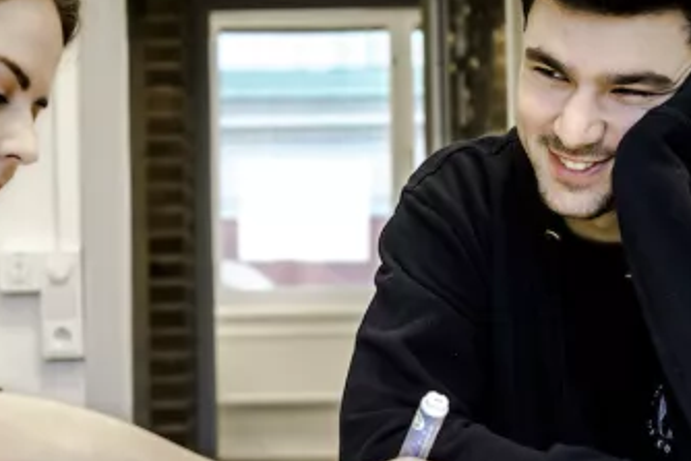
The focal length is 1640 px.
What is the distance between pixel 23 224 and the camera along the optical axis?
3.43 m

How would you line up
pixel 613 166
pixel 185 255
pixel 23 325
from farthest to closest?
pixel 185 255 → pixel 23 325 → pixel 613 166

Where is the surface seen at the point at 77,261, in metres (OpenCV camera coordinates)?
(-0.56, 0.06, 3.41)

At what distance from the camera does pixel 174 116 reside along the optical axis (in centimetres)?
713

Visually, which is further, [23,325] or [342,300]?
[342,300]

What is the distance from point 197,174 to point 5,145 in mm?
6270

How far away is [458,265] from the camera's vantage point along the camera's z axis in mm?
1771

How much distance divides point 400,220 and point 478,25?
94.2 inches

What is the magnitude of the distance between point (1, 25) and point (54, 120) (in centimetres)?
223

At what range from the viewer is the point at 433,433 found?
54.1 inches

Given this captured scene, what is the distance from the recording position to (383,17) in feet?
26.5

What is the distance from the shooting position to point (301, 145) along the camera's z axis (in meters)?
8.19

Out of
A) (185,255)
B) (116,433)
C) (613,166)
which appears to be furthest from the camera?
(185,255)

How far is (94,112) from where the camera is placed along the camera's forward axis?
3.52 metres

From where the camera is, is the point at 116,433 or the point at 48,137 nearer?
the point at 116,433

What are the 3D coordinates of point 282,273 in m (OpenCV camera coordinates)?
(-0.31, 0.22, 8.10)

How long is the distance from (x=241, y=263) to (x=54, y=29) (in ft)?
22.3

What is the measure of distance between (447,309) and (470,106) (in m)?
2.55

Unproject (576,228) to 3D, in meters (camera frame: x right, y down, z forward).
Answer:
(0.25, 0.00, 1.80)

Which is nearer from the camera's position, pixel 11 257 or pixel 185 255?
pixel 11 257

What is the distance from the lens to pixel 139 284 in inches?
258

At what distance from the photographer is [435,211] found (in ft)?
5.91

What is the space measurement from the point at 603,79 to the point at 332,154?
6.48 meters
